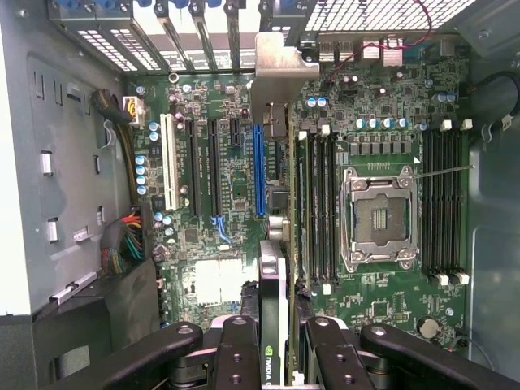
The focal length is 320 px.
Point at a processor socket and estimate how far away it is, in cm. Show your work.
Location: (378, 215)
Opposite edges: (377, 177), (380, 261)
Apparent size = √((380 − 377)² + (261 − 177)²) = 84 px
Physical size ≈ 8.3 cm
Distance from the camera = focal length × physical size ÷ apparent size = 320 × 8.3 ÷ 84 = 31.6 cm
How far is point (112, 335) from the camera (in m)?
0.197
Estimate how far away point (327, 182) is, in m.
0.306
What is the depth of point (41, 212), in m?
0.172
